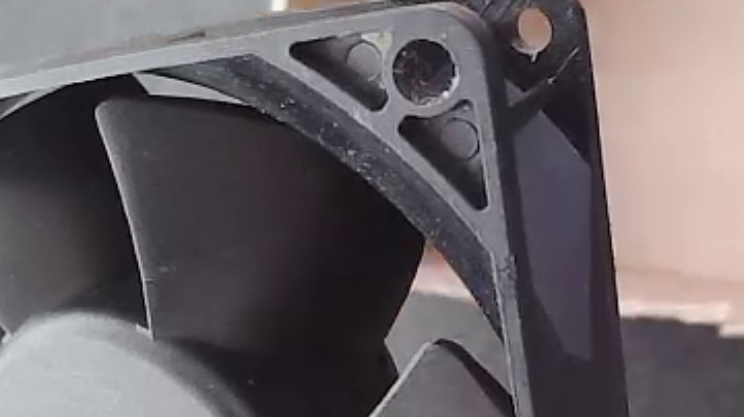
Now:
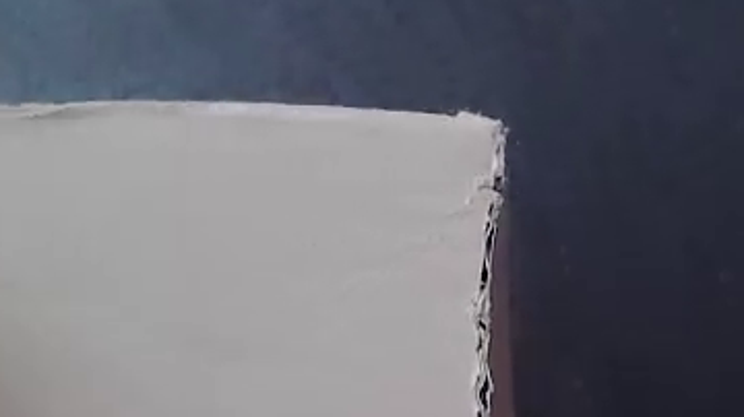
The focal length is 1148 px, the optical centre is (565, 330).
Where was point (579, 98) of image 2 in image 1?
out of view
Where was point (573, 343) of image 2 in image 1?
out of view
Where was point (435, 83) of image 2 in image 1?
out of view
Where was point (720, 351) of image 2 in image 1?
out of view
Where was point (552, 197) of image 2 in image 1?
out of view
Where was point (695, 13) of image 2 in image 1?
out of view
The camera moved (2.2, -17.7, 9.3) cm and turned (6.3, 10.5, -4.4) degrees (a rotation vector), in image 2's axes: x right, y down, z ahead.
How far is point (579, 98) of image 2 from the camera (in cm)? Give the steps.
Same point in image 1: out of view, so can't triangulate
Depth by eye ≈ 28.7 cm
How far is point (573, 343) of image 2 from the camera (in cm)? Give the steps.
Same point in image 1: out of view, so can't triangulate
Depth by eye ≈ 28.6 cm
